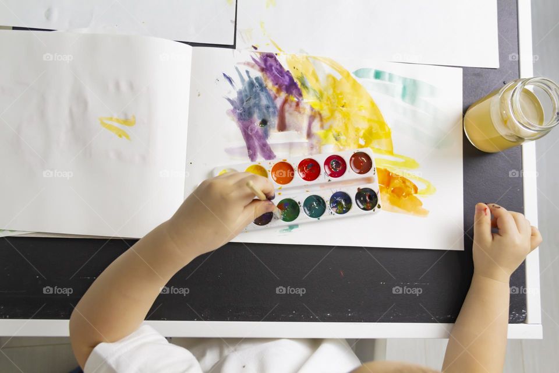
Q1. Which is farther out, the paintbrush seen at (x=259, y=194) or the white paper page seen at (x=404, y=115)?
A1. the white paper page

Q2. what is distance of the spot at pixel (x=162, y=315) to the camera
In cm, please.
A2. 53.1 cm

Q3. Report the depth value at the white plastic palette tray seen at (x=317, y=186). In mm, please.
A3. 554 mm

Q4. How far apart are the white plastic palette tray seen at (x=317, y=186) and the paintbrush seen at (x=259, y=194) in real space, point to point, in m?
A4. 0.128 m

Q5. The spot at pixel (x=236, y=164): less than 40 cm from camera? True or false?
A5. false

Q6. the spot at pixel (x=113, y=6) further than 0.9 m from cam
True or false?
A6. false

